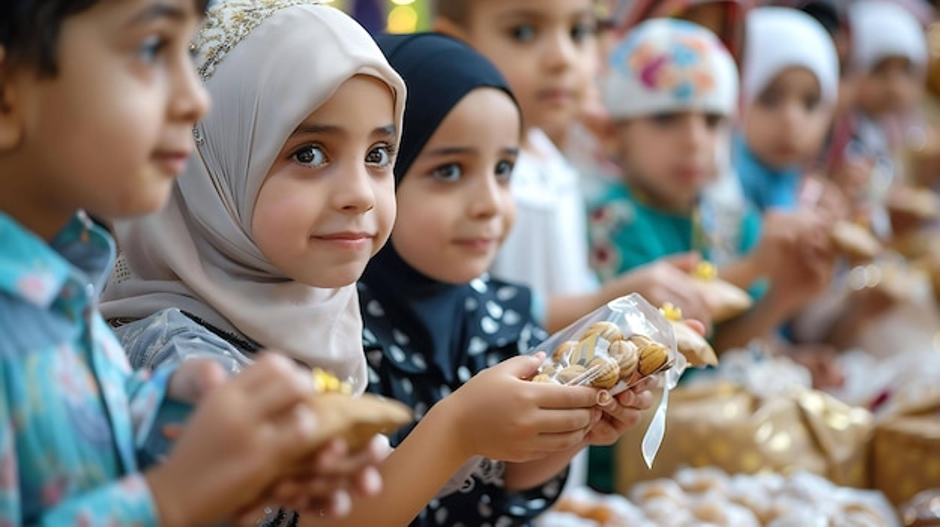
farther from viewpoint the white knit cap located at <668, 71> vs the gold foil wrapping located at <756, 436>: the white knit cap
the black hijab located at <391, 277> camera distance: 177 centimeters
